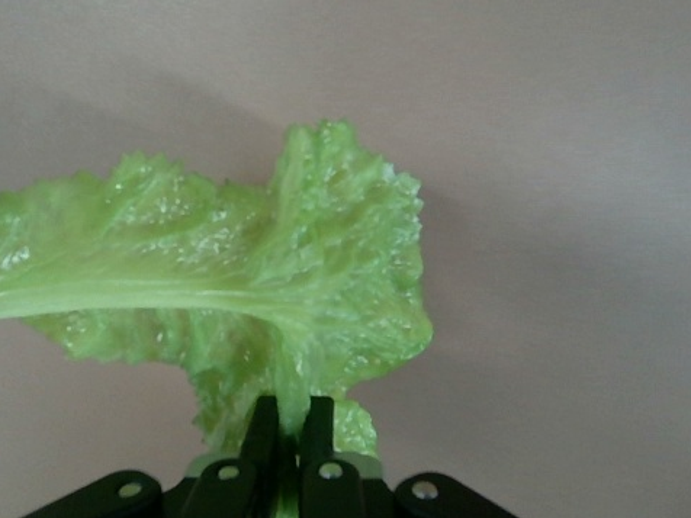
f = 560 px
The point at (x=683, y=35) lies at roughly 24 cm from the camera.
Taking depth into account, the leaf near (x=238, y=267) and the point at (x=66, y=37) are 15 cm apart.
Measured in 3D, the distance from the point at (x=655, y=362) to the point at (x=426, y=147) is 16 cm.
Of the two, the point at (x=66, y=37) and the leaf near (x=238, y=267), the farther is the point at (x=66, y=37).
